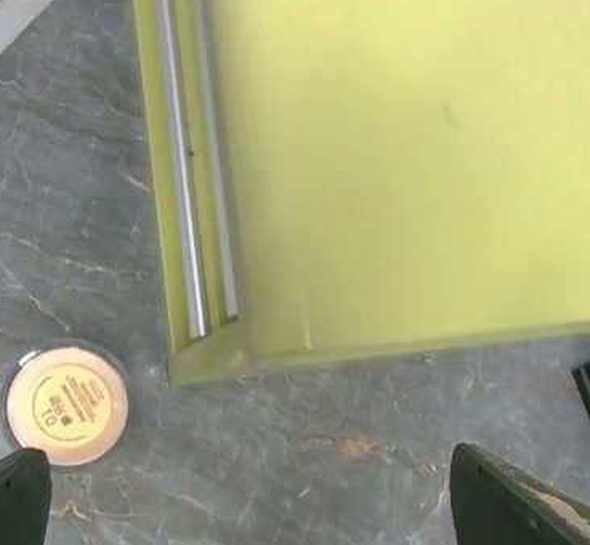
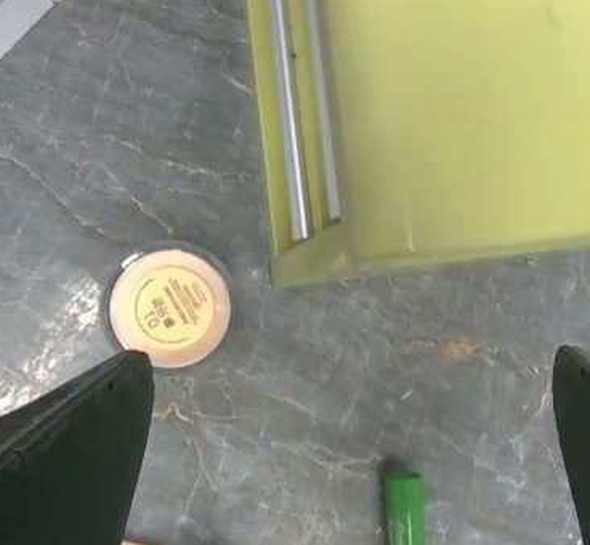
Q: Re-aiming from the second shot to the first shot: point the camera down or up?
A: up
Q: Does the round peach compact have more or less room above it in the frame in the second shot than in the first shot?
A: less
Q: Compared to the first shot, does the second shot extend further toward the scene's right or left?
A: left
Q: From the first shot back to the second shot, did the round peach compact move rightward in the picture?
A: yes
